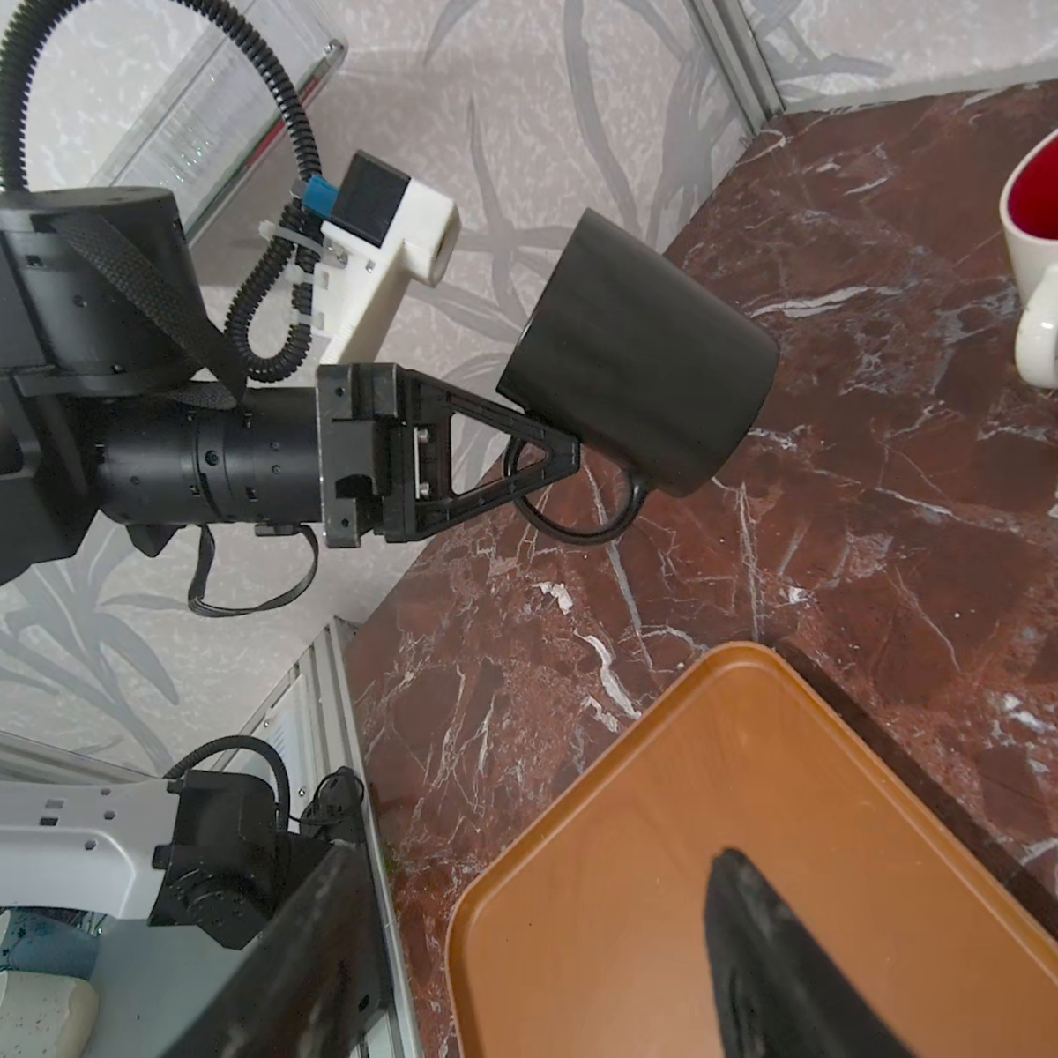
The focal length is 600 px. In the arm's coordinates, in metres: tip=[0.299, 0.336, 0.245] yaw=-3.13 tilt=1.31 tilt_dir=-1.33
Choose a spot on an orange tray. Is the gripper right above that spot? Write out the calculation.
Orange tray: pixel (745, 769)
Spot straight below the gripper: (919, 1019)
Gap right in the image ≈ -0.042 m
Gap up in the image ≈ 0.101 m
Image right, in the arm's axes = (cos(yaw), sin(yaw)) = (cos(-3.13), sin(-3.13)) = (-1.000, -0.012)
Image up, in the arm's axes = (-sin(yaw), cos(yaw)) = (0.012, -1.000)
Move = gap right × image right + gap up × image up = -0.042 × (-1.000, -0.012) + 0.101 × (0.012, -1.000) = (0.043, -0.100) m
New position = tip + move = (0.299, 0.336) + (0.043, -0.100) = (0.342, 0.236) m
Distance to move = √(0.043² + (-0.100)²) = 0.109 m
Lined up (within 0.02 m)? 0.109 ≥ 0.02, so no
